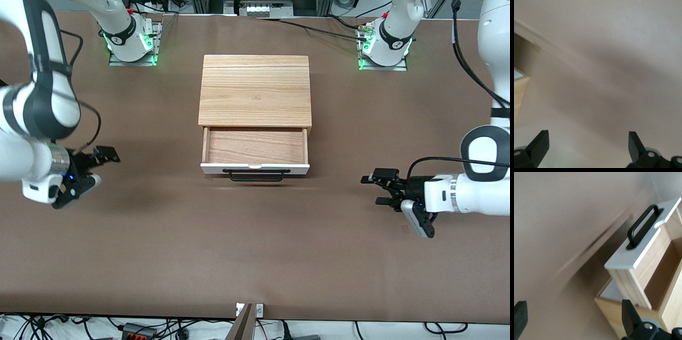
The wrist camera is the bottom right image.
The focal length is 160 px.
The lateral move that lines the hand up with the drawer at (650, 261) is 19.3 centimeters to the right.
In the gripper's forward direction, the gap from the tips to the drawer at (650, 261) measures 28.5 centimeters.
